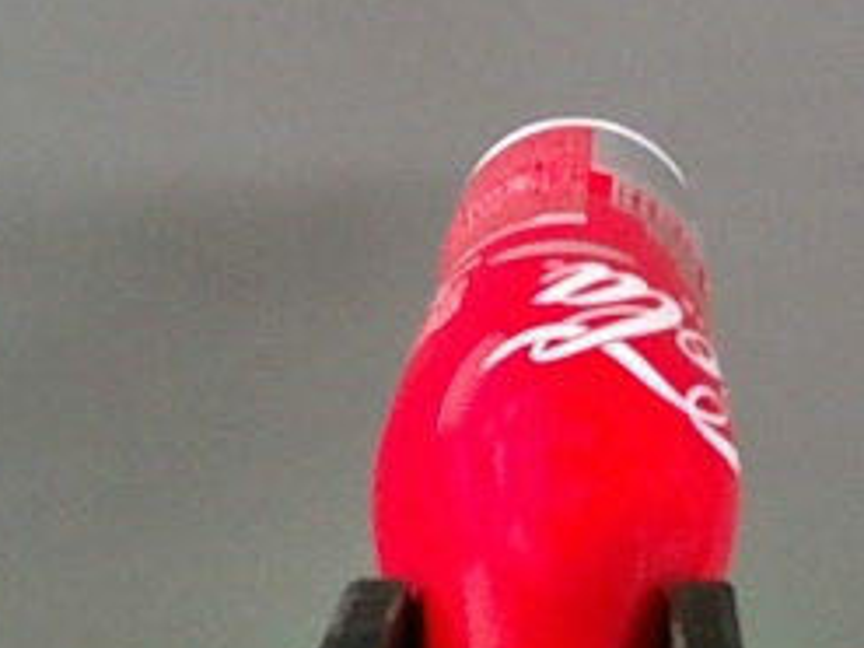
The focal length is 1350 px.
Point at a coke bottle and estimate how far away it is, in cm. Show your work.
Position in the image: (557, 471)
Edge pixels: (384, 572), (717, 577)
Span in pixels = √((717 − 384)² + (577 − 572)²) = 333 px
Real span ≈ 4.1 cm
Depth = focal length × real span / span in pixels = 1350 × 4.1 / 333 = 16.6 cm
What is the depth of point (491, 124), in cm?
58.3
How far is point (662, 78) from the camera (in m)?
0.583
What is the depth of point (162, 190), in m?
0.580
